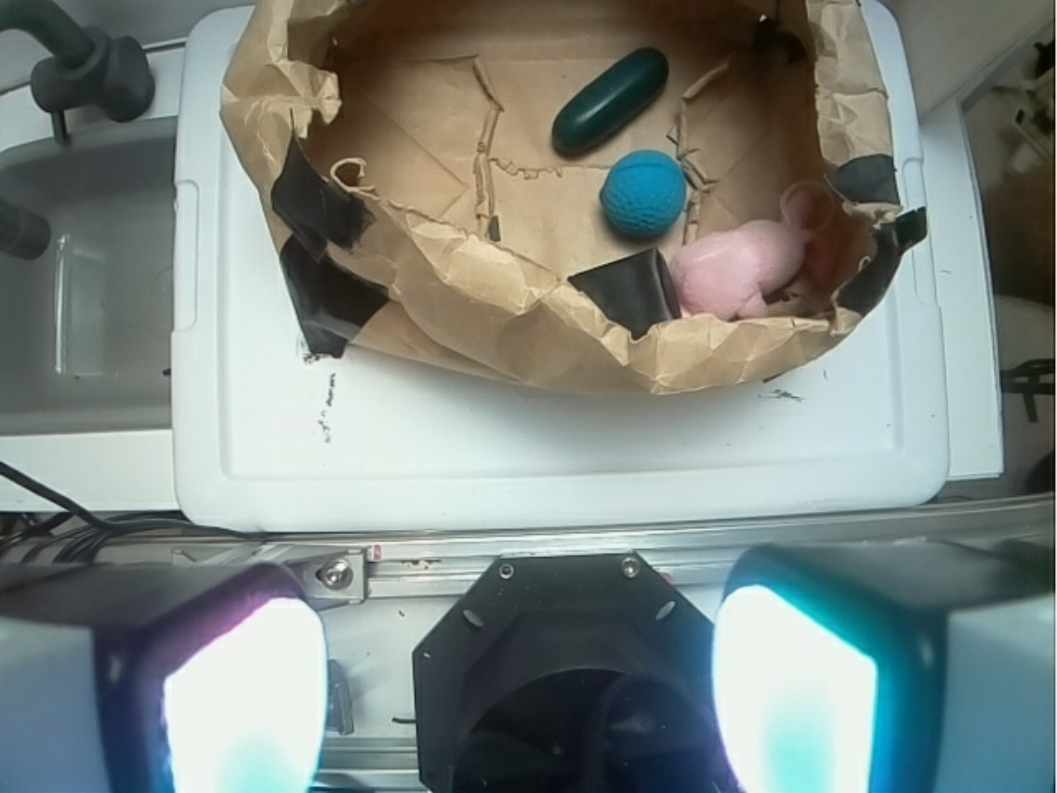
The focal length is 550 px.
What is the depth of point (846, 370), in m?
0.28
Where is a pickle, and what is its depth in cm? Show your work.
Position in the image: (610, 103)
Edge pixels: (554, 149), (665, 56)
Size in the image = √((665 - 554)² + (149 - 56)²) = 145 px
Actual size ≈ 7.4 cm
Distance = focal length · actual size / size in the image = 550 · 7.4 / 145 = 28.1 cm
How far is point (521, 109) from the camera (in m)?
0.29
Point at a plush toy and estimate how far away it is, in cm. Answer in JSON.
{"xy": [742, 270], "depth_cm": 25.0}
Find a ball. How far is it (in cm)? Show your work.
Position in the image: (644, 192)
Edge pixels: (643, 151), (643, 240)
Size in the image = 240 - 151 = 89 px
Actual size ≈ 4.2 cm
Distance = focal length · actual size / size in the image = 550 · 4.2 / 89 = 26.0 cm
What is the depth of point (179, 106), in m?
0.30
